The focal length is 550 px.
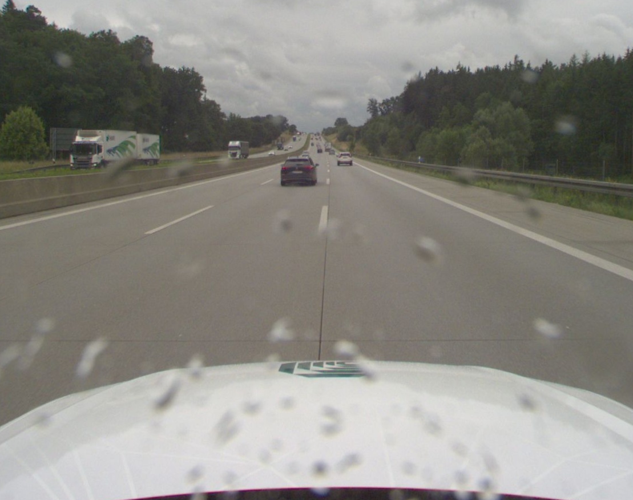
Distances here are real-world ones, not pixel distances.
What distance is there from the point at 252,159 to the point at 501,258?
54549mm

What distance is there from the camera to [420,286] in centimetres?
653

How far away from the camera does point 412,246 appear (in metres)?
9.19

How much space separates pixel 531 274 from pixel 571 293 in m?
0.99

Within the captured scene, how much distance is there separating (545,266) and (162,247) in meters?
5.92

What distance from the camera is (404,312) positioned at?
5506 millimetres

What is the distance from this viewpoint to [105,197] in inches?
825

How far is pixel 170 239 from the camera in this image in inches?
403

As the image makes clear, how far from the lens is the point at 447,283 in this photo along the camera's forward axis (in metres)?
6.67

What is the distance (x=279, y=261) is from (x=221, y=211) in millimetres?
7508

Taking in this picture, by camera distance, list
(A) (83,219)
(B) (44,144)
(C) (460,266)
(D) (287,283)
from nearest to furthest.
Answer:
1. (D) (287,283)
2. (C) (460,266)
3. (A) (83,219)
4. (B) (44,144)

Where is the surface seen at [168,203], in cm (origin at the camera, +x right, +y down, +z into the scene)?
(-485, -154, 1803)

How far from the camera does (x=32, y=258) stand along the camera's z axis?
28.1 feet

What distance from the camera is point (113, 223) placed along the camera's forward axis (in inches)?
504

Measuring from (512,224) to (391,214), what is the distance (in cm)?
308

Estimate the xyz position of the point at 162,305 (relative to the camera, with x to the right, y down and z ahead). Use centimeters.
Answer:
(-158, 53, 583)

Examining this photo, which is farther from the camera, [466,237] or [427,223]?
[427,223]

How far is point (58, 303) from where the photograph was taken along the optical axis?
6.03 m

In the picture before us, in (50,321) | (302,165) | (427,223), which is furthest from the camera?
(302,165)

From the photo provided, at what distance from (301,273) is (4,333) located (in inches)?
134

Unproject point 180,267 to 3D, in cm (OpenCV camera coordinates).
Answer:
(-189, 21, 779)

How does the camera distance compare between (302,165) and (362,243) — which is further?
(302,165)
